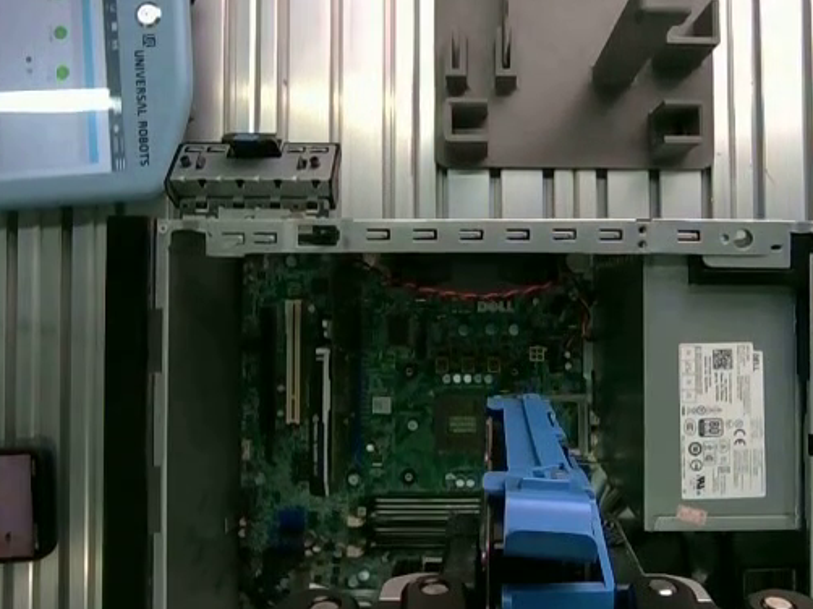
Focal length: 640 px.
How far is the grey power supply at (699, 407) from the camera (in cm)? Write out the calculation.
Actual size ≈ 12.7 cm
Edges: (699, 272), (699, 527)
Apparent size = 527 - 272 = 255 px
Distance from the camera = focal length × actual size / apparent size = 640 × 12.7 / 255 = 31.9 cm
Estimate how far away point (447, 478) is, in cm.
45.3
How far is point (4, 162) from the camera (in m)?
0.440
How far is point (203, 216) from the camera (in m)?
0.352
